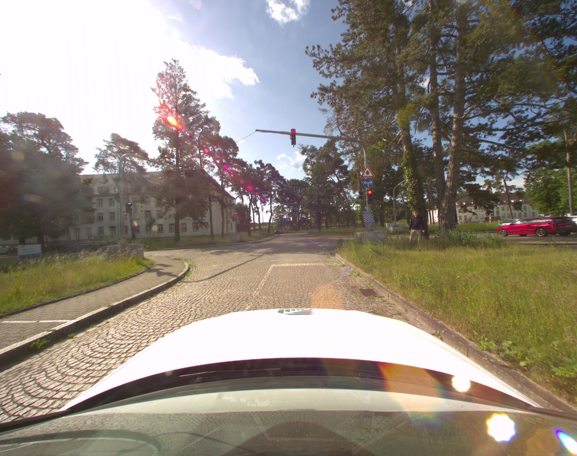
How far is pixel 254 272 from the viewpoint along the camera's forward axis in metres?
7.66

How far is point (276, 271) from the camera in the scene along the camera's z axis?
307 inches

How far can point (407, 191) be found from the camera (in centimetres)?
1322

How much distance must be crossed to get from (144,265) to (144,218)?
52.1 meters

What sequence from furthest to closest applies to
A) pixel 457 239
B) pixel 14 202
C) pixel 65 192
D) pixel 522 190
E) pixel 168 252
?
1. pixel 522 190
2. pixel 65 192
3. pixel 14 202
4. pixel 168 252
5. pixel 457 239

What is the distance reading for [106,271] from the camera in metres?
7.30

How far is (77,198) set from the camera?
27.3 m

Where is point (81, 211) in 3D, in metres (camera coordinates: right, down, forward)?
(-25.90, -1.88, 26.49)

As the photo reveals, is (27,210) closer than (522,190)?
Yes

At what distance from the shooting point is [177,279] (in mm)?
7624

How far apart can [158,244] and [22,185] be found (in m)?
15.4

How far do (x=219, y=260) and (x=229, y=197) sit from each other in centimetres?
5534

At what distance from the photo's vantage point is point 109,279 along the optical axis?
273 inches

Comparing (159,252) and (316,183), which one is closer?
(159,252)

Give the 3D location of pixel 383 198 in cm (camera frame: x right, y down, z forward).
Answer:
(1754, -534, 4155)

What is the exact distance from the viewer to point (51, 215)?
26.5m

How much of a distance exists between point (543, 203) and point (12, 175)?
128 metres

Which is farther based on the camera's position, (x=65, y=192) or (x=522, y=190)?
(x=522, y=190)

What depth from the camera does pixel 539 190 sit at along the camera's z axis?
3011 inches

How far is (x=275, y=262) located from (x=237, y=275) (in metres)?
2.60

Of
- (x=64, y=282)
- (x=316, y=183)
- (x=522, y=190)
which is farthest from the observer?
(x=522, y=190)

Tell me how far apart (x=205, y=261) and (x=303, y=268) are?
694cm

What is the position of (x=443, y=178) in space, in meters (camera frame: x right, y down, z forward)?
(8.67, -2.71, 12.43)
